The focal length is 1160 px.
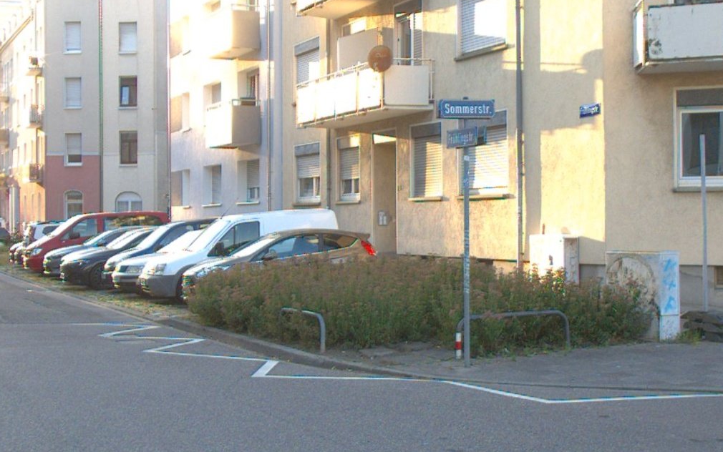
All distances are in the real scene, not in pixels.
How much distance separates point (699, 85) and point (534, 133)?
11.6ft

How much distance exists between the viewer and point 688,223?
19521mm

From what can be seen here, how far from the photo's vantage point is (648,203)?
19704 mm

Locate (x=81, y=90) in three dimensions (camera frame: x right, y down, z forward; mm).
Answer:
(-18207, -8414, 74789)

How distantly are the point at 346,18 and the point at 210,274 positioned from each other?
1281 centimetres

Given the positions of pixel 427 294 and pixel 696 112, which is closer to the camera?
pixel 427 294

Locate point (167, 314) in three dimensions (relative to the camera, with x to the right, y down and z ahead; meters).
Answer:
(-3.49, 1.52, 20.74)

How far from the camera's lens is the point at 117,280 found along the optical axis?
25928 mm

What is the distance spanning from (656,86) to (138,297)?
39.7ft

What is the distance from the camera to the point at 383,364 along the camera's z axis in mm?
13172

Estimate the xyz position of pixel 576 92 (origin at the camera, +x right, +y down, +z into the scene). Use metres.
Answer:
(3.85, -2.28, 20.73)

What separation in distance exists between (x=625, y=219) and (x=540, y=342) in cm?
595

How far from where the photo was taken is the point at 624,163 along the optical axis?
1980 centimetres

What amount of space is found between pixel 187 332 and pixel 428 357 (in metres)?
5.27

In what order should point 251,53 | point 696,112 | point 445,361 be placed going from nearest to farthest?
point 445,361 → point 696,112 → point 251,53

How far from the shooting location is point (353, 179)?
3006 cm

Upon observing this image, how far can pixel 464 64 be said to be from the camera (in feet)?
79.9

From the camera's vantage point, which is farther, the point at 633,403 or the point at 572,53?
the point at 572,53

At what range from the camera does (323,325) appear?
14876mm

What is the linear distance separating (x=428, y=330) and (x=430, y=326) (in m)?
0.15

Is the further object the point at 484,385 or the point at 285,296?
the point at 285,296

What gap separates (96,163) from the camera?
74.4 meters

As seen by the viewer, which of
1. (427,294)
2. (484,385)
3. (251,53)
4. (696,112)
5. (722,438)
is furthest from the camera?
(251,53)
